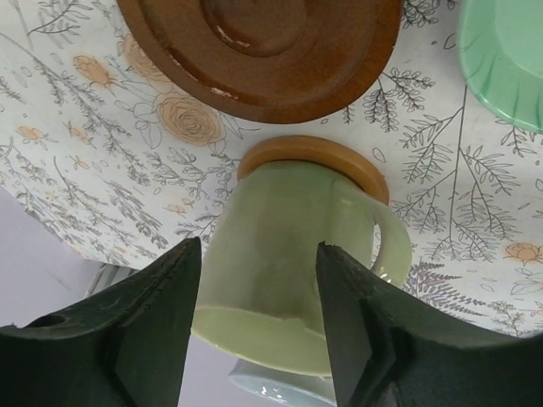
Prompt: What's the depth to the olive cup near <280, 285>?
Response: ~17.2 centimetres

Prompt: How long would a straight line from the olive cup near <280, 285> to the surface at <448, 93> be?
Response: ~10.6 centimetres

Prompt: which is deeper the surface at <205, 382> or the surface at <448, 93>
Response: the surface at <205, 382>

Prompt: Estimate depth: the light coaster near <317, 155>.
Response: ~20.7 centimetres

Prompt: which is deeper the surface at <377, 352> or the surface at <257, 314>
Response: the surface at <257, 314>

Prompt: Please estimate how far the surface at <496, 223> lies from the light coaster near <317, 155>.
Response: ~10.9 centimetres

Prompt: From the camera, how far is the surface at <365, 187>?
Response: ~21.9 centimetres

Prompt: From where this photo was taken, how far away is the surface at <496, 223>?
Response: ~22.6 centimetres

